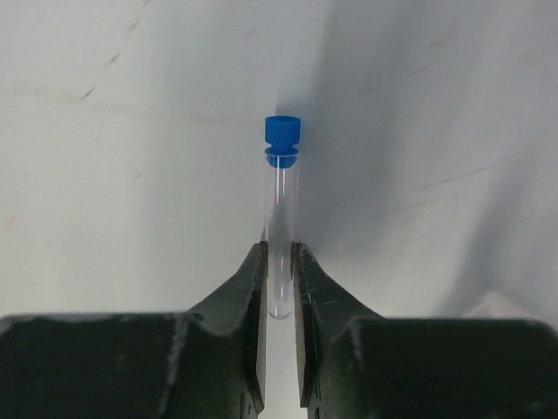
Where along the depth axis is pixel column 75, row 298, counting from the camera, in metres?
Around 0.188 metres.
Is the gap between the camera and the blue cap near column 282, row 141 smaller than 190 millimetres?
Yep.
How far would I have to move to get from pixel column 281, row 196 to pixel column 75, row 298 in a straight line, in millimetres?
Around 131 millimetres.
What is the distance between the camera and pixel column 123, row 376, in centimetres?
Around 3.1 centimetres.
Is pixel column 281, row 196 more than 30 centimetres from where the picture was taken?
Nope.
